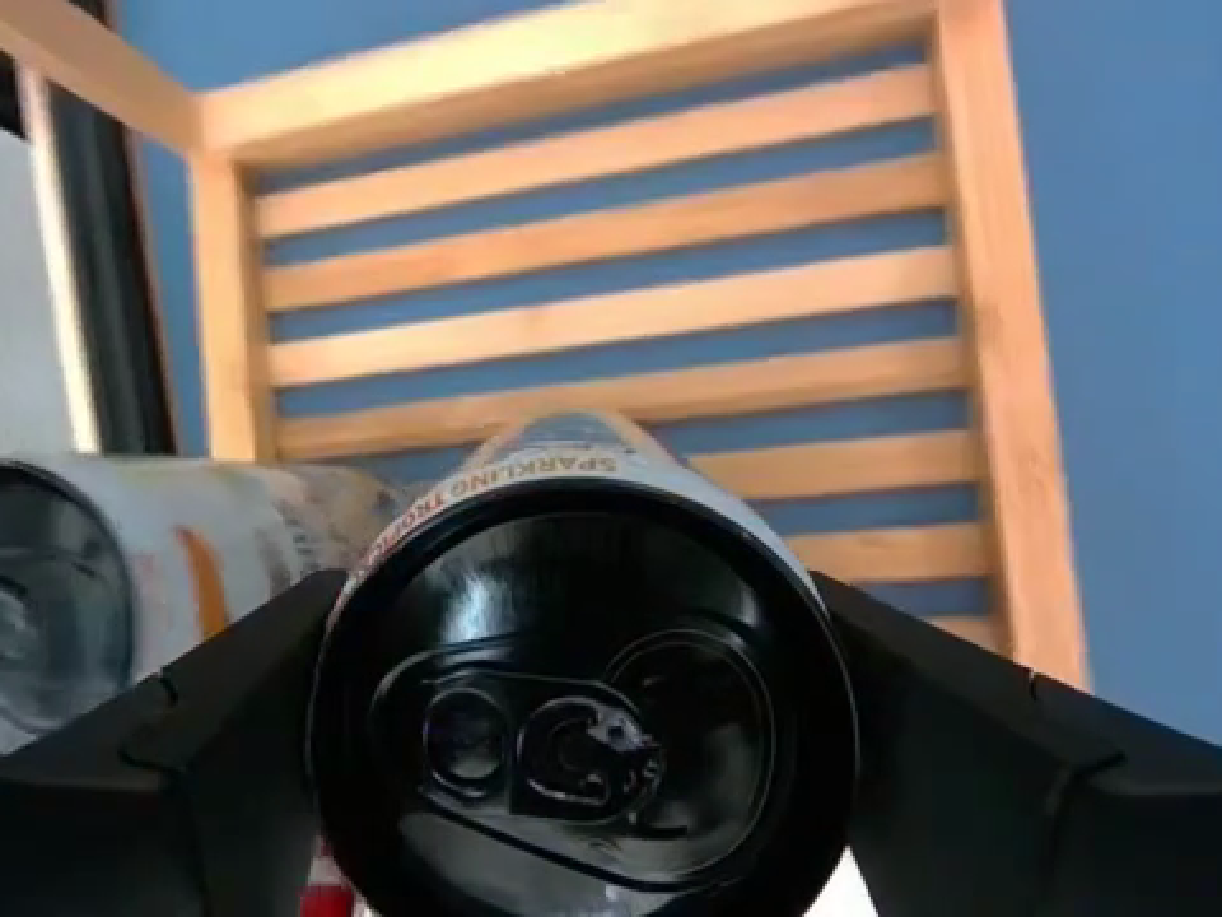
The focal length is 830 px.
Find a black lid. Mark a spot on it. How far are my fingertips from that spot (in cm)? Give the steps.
Where the fingertips would meet: at (567, 611), depth ≈ 11.0 cm
Black lid: at (579, 689), depth ≈ 8.0 cm
Ahead = object depth − fingertip depth = 8.0 − 11.0 = -3.0 cm
Right of the fingertips ≈ -0.2 cm
Down from the fingertips ≈ 0.3 cm
Straight-line distance = √(ahead² + right² + down²) = √((-3.0)² + (-0.2)² + 0.3²) = 3.0 cm
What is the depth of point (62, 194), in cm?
30.6
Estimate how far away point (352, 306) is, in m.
0.286
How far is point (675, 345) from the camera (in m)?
0.255
